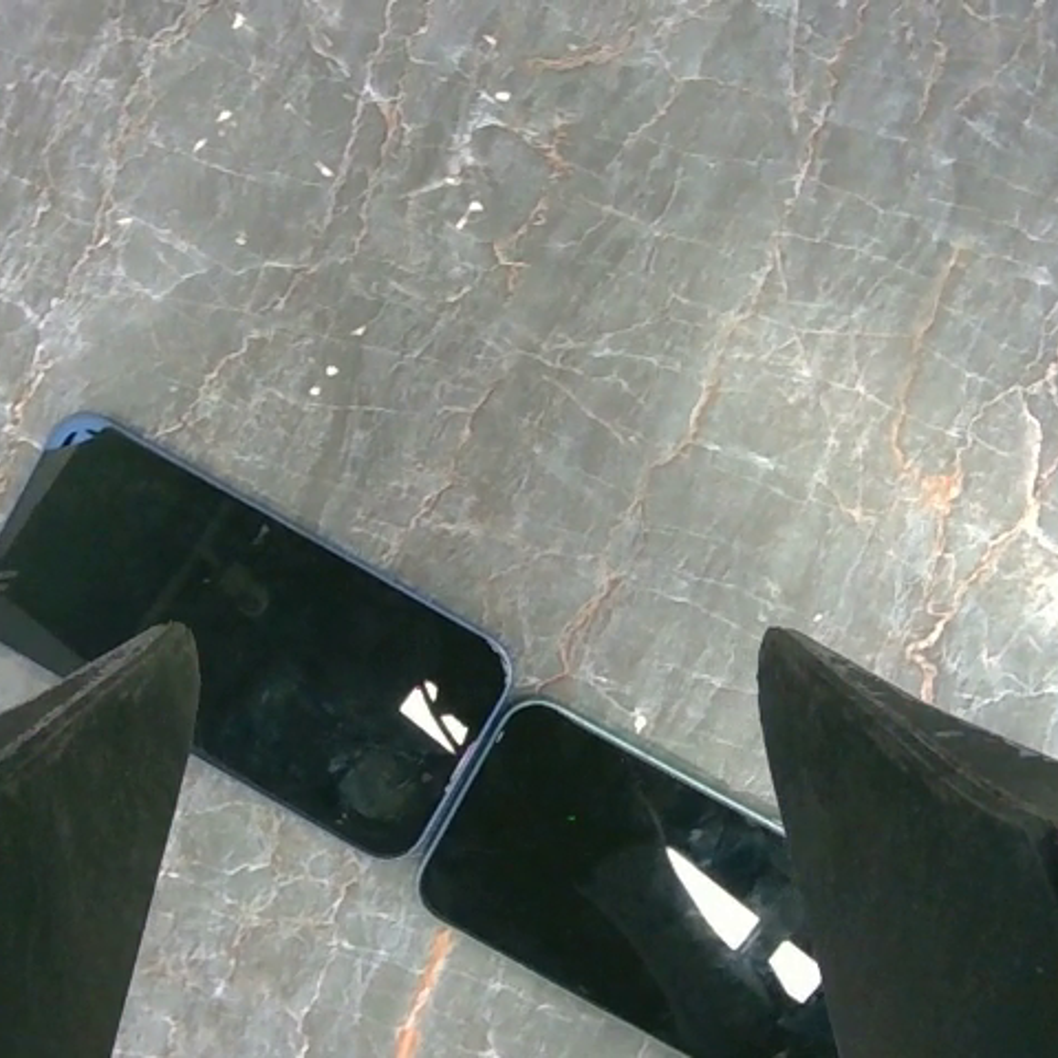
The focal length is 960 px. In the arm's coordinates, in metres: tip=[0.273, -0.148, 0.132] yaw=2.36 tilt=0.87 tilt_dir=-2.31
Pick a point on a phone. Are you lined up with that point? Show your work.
Phone: at (351, 682)
Spot straight below the gripper: (509, 589)
Offset right in the image ≈ -0.044 m
Offset up in the image ≈ -0.025 m
Image right, in the arm's axes = (cos(yaw), sin(yaw)) = (cos(2.36), sin(2.36)) = (-0.710, 0.704)
Image up, in the arm's axes = (-sin(yaw), cos(yaw)) = (-0.704, -0.710)
Move = offset right × image right + offset up × image up = -0.044 × (-0.710, 0.704) + (-0.025) × (-0.704, -0.710) = (0.049, -0.013) m
Target = tip + move = (0.273, -0.148) + (0.049, -0.013) = (0.322, -0.161) m
Length of the move = √(0.049² + (-0.013)²) = 0.051 m
Lined up (within 0.02 m)? 0.051 ≥ 0.02, so no
